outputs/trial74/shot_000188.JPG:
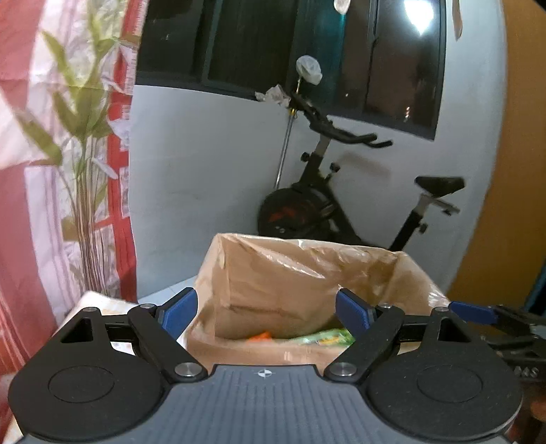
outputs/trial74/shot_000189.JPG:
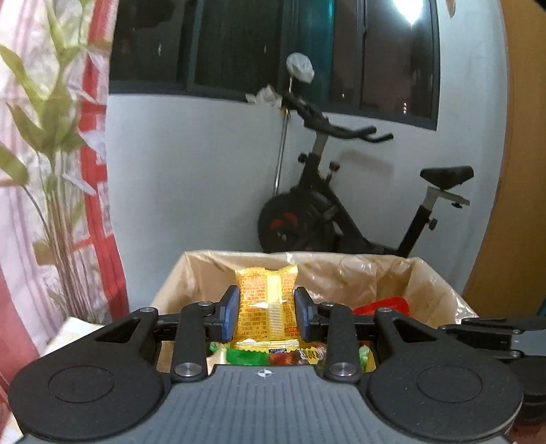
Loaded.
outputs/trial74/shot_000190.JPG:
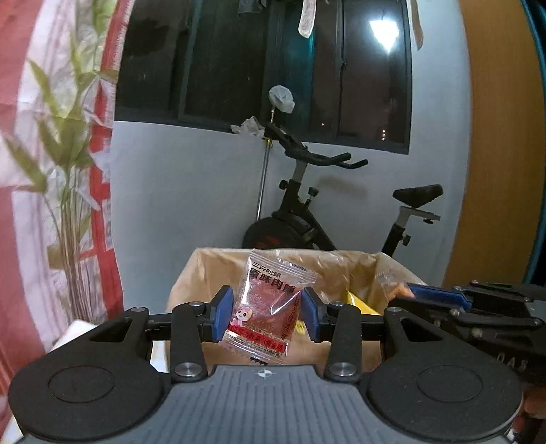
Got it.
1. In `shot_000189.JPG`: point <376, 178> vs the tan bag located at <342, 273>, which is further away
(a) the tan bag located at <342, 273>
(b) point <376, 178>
(b) point <376, 178>
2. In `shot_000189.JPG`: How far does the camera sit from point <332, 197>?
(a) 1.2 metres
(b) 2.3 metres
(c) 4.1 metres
(a) 1.2 metres
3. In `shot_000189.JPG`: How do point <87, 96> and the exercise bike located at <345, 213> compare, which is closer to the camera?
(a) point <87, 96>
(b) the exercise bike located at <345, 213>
(a) point <87, 96>
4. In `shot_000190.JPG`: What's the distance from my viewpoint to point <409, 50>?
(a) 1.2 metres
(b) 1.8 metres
(a) 1.2 metres
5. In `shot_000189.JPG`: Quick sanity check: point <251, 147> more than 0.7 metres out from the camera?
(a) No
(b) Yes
(b) Yes
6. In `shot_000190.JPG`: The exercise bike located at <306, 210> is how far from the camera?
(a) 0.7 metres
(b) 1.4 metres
(b) 1.4 metres
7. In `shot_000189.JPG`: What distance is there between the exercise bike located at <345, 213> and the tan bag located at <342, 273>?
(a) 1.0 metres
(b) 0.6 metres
(a) 1.0 metres
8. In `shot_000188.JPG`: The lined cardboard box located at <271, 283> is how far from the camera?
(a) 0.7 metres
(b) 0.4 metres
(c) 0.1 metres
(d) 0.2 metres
(b) 0.4 metres
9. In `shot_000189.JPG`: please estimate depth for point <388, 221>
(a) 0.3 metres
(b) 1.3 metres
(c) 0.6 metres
(b) 1.3 metres
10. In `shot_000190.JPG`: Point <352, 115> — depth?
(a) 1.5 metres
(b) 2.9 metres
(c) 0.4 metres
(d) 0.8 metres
(a) 1.5 metres
